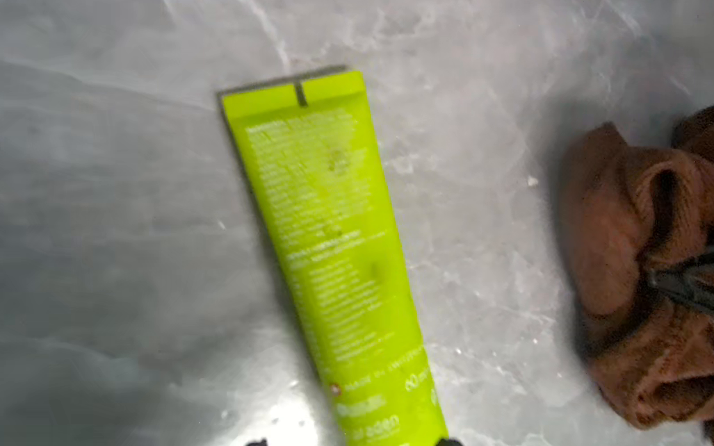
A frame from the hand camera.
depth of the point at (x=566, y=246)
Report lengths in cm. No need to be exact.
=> 19 centimetres.
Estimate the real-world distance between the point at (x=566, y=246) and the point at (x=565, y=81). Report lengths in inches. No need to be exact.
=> 3 inches.
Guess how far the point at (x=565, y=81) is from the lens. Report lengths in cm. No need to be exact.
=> 20 centimetres.
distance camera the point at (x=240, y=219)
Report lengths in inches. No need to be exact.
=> 5 inches.
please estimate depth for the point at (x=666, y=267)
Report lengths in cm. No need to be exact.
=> 17 centimetres.
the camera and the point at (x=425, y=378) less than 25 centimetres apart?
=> Yes.
